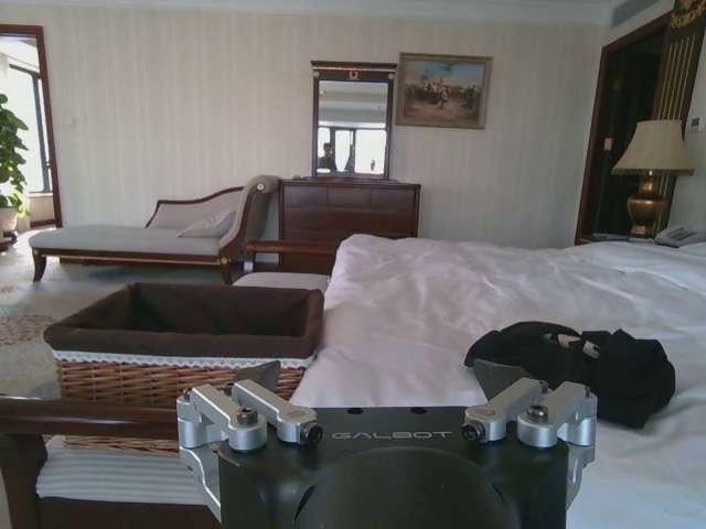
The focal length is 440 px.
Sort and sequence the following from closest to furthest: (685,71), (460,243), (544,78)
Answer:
(460,243)
(685,71)
(544,78)

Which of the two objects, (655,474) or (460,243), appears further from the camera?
(460,243)

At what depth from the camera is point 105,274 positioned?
3.510m

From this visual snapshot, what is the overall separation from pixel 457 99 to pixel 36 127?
4.043 meters

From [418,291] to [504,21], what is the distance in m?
3.433

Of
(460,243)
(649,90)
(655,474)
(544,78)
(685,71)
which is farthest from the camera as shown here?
(544,78)

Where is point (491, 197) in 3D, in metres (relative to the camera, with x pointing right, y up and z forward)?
(1.216, 0.649, 3.866)

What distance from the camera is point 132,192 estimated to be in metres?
3.822

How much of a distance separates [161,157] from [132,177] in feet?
1.052

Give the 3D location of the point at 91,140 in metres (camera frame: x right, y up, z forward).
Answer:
(-2.285, 1.128, 3.733)

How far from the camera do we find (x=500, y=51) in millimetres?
3625

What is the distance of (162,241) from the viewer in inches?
125.44

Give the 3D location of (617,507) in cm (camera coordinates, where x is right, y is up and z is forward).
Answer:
(26.3, -23.8, 43.2)

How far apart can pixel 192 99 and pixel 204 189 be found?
75.3 cm

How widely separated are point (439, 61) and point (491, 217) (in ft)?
4.629

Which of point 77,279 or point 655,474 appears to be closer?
point 655,474

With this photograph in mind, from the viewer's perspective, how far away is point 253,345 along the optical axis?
63.7 centimetres

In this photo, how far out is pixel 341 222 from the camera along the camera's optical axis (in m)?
3.458

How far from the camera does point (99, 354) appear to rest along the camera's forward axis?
2.084ft

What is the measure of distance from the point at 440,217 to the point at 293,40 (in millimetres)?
1951

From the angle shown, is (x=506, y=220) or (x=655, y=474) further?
(x=506, y=220)

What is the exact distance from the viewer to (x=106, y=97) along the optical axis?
3.667 meters

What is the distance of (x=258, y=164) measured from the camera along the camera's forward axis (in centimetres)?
379.0
